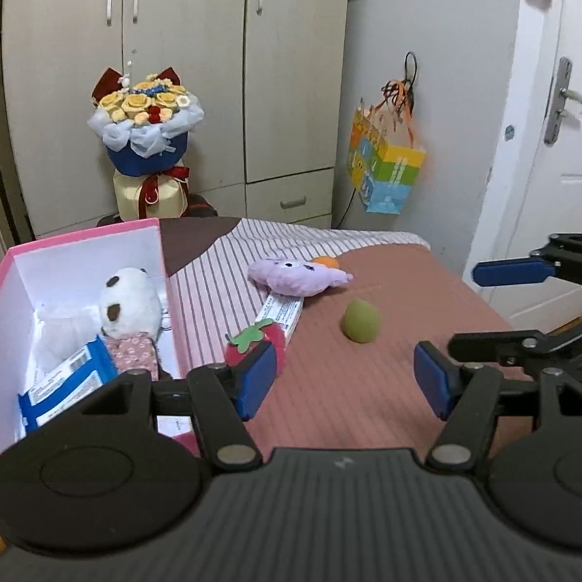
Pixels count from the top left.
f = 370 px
To move the plush bouquet farther from the middle of the picture, which way would it have to go, left or right?
[A] right
[B] left
[B] left
For the sentence 'the green sponge is ___ than the plush bouquet', which word would give a correct statement, bigger or smaller?
[A] smaller
[B] bigger
[A] smaller
Suppose one were moved onto the camera's line of sight to the other, both keeping their distances. Which of the green sponge or the plush bouquet would be blocked?
[A] the plush bouquet
[B] the green sponge
[A] the plush bouquet
If you widened the canvas to add room next to the green sponge on the side away from the plush bouquet, which edge would you extend, left or right?
[A] left
[B] right
[B] right
Starting at the pink plush strawberry located at x=267, y=328 in the picture, which direction, left or right, leads horizontally to the green sponge?
[A] left
[B] right
[B] right
Would a camera move just long enough to touch the plush bouquet be too short to touch the pink plush strawberry located at x=267, y=328?
[A] no
[B] yes
[A] no
